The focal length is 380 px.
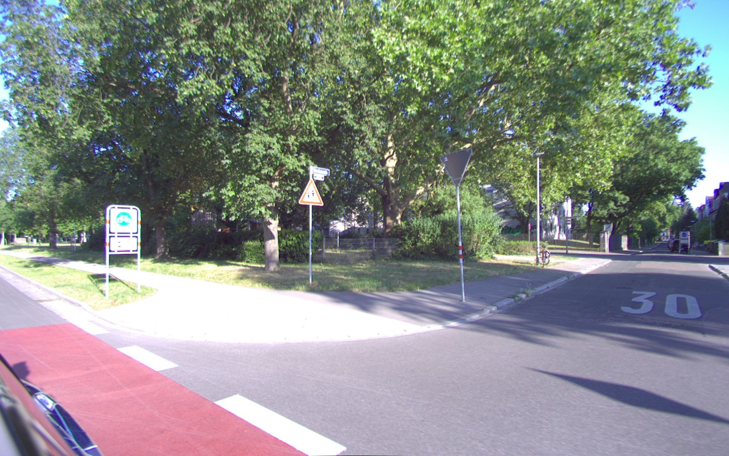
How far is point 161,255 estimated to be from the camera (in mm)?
20445

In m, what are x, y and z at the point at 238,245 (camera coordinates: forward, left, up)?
(18.17, 5.76, -0.87)

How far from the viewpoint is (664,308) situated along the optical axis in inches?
312

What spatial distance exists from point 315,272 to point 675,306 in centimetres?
946

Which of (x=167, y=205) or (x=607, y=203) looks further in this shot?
(x=607, y=203)

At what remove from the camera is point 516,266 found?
1686 cm

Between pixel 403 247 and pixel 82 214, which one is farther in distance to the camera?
pixel 82 214

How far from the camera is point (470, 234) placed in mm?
18398

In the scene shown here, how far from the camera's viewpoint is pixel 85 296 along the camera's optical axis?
9698 millimetres

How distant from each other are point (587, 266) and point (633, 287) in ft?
27.4

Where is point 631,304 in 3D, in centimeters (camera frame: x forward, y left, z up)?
(846, -610, -170)

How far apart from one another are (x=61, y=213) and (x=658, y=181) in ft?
207

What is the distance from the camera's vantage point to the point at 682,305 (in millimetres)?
8376

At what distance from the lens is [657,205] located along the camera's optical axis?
50004mm

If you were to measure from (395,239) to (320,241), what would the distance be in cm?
463

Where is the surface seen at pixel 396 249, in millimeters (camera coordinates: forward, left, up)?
(18881, -1888, -1117)

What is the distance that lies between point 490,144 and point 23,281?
1957cm

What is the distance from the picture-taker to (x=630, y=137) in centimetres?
2087

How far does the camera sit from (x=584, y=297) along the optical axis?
373 inches

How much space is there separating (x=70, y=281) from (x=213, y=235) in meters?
7.33

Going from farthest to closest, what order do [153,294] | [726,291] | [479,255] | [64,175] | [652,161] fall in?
1. [652,161]
2. [64,175]
3. [479,255]
4. [726,291]
5. [153,294]

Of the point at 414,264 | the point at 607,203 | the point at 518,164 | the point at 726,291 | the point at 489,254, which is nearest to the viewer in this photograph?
the point at 726,291

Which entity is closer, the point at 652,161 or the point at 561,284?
the point at 561,284
